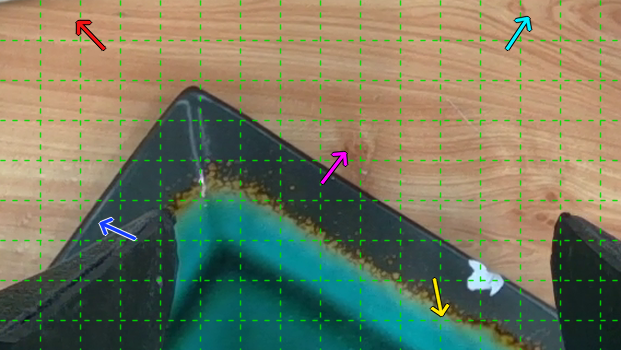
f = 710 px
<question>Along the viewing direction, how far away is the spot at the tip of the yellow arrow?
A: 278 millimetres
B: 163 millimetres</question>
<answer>A</answer>
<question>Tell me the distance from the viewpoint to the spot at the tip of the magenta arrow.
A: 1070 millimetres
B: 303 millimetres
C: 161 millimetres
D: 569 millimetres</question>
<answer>B</answer>
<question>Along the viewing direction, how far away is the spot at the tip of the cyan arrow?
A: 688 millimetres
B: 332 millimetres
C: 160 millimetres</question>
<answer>B</answer>
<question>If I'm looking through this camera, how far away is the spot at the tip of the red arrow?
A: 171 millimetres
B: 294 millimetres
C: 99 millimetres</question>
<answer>B</answer>
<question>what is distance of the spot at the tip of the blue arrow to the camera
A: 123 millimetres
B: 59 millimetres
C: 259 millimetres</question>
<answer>C</answer>
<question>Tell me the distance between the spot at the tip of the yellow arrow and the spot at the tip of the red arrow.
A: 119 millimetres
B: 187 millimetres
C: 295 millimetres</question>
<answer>B</answer>
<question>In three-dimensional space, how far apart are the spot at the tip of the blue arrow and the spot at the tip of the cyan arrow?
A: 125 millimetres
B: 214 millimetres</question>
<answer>B</answer>
